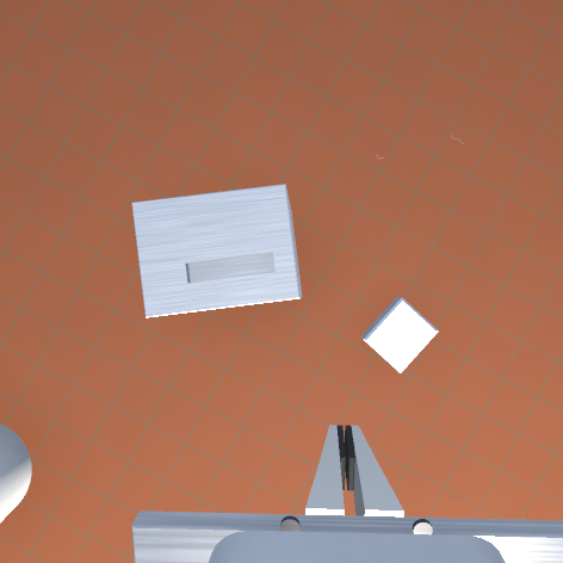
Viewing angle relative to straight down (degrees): 4°
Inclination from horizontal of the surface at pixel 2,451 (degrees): 82°
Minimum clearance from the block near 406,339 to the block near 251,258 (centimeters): 4 cm
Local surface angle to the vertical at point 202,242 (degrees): 90°
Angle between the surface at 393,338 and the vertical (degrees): 90°
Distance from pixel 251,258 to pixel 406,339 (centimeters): 9 cm
